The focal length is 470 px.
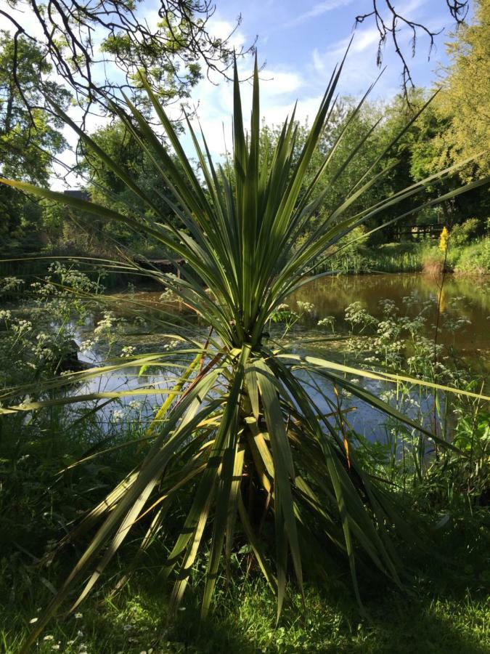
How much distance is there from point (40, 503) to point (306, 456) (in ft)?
3.82

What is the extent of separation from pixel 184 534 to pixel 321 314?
10.1 meters

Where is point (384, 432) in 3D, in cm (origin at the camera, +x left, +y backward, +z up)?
(-131, -439, -98)

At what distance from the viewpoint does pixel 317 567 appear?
1.68 metres

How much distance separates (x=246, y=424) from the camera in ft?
5.83

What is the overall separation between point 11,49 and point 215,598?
6414 millimetres

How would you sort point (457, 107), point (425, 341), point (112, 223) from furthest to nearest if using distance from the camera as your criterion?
point (457, 107) → point (112, 223) → point (425, 341)

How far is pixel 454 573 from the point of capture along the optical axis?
1.86 m

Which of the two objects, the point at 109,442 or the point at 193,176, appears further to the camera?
the point at 109,442

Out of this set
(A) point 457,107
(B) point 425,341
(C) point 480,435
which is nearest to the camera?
(C) point 480,435

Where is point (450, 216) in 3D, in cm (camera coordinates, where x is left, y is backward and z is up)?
(-1185, -2708, 635)

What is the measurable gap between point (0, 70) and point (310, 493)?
602 centimetres

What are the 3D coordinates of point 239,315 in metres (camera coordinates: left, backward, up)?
(0.02, -1.77, 0.05)

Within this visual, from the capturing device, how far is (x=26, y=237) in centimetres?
1831

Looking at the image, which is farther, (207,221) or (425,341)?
(425,341)

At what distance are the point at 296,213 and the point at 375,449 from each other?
68.3 inches

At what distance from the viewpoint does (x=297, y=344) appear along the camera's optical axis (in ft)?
7.08

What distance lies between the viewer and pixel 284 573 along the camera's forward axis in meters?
1.26

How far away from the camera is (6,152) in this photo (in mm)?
5449

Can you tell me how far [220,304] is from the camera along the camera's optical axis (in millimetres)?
1867

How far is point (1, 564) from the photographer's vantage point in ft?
5.57

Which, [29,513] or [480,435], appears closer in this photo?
[29,513]

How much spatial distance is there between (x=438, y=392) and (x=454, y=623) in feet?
8.82
